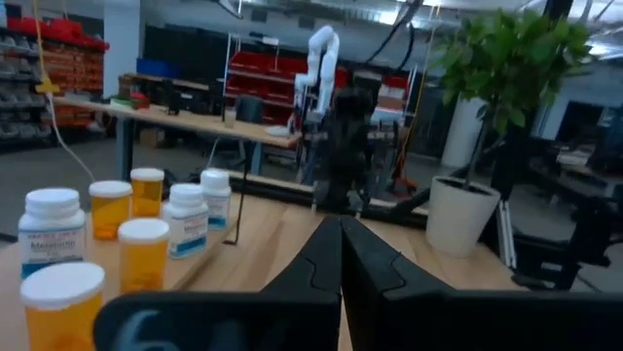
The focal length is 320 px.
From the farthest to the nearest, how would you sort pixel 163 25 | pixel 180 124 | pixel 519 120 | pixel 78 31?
1. pixel 163 25
2. pixel 78 31
3. pixel 180 124
4. pixel 519 120

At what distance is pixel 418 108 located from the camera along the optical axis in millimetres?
4513

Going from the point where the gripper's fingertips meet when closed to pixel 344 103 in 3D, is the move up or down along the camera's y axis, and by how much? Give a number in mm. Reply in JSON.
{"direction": "up", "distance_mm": 160}

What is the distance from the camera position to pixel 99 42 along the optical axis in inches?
166.21

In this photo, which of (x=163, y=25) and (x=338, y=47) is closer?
(x=338, y=47)

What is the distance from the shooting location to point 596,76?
4521 millimetres

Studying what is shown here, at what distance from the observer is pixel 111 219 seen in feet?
1.27

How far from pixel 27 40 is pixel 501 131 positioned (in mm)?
4734

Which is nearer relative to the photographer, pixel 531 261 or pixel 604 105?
pixel 531 261

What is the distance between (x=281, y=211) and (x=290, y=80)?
4.40m

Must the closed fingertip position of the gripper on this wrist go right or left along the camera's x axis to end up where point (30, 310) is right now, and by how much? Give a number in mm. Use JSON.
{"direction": "left", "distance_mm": 191}

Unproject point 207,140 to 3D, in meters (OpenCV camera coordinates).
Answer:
(-1.588, -0.566, 4.727)

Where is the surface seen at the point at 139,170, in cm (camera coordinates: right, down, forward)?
(-26.4, -1.3, 47.5)

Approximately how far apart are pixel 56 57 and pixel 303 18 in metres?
3.30

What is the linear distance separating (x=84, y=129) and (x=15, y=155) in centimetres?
93.7

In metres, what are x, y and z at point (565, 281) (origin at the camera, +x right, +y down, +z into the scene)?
(0.595, 0.242, 0.737)

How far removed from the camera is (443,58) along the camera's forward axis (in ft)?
1.93

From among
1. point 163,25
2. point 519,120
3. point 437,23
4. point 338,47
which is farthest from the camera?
point 163,25

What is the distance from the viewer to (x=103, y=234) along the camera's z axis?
39.0 centimetres

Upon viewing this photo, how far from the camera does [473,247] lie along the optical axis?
658 mm

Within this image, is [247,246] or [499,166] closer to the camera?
[247,246]

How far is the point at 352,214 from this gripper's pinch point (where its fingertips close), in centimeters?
65.8

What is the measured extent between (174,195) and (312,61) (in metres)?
2.38

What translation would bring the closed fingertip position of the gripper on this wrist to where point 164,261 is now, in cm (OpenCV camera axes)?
(-16.1, 6.5, 20.9)

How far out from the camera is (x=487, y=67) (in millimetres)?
536

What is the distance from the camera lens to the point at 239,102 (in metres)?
3.63

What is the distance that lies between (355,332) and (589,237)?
91.8 centimetres
